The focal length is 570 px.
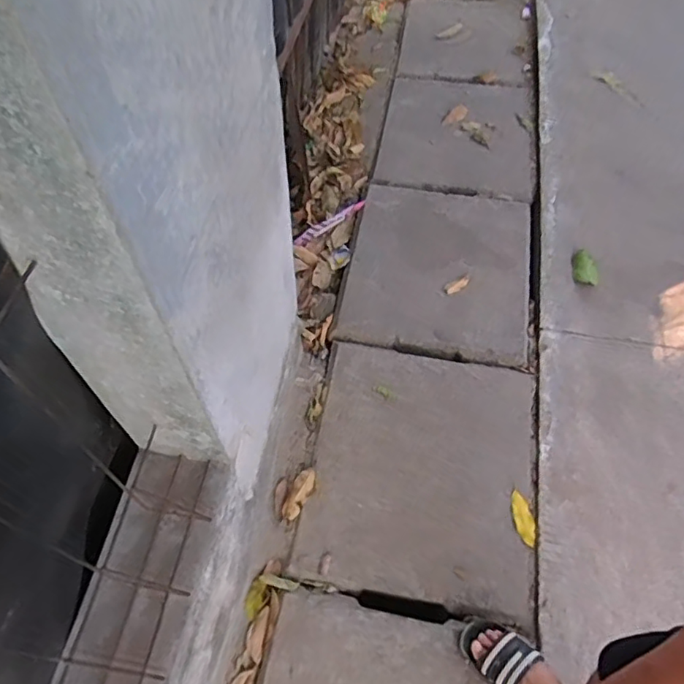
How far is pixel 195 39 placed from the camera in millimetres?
511

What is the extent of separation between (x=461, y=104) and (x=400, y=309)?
3.059 ft

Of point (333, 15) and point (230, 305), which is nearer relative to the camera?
point (230, 305)

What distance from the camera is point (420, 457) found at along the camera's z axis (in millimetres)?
1328

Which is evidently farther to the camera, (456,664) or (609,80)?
(609,80)

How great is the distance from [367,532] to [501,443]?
383 mm

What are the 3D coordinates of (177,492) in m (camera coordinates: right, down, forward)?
(-0.250, 0.228, 0.862)

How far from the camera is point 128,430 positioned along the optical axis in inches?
32.76

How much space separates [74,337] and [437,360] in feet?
3.293

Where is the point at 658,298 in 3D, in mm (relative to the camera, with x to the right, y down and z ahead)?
(858, -118, 1540)

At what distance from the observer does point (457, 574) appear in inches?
47.12

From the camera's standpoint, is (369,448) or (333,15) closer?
(369,448)

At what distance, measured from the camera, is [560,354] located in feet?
4.799

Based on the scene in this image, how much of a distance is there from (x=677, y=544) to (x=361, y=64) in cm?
191.8

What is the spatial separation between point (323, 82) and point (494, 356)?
1.289 m

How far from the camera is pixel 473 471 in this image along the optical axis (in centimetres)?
131.1

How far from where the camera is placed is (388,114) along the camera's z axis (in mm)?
1991

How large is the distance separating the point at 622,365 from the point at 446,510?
1.985 feet

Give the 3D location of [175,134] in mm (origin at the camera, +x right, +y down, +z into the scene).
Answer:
(-146, -181, 497)

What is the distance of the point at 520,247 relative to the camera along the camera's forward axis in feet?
5.524

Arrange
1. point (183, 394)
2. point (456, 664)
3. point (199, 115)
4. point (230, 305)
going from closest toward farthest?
1. point (199, 115)
2. point (183, 394)
3. point (230, 305)
4. point (456, 664)

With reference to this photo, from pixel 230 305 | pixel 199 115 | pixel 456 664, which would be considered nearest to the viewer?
pixel 199 115

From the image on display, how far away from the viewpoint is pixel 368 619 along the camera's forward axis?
3.767 ft
